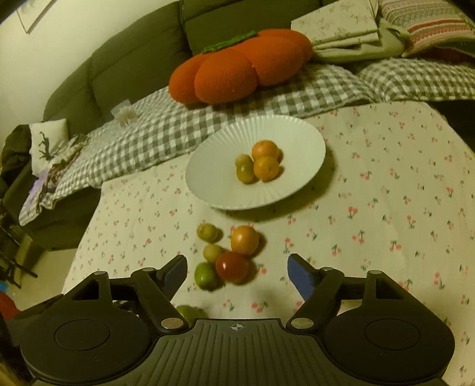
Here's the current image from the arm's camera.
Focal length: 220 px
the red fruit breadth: 3.6 centimeters.
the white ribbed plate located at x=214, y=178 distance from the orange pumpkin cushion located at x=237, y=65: 22.1 centimeters.
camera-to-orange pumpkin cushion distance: 35.2 centimeters.
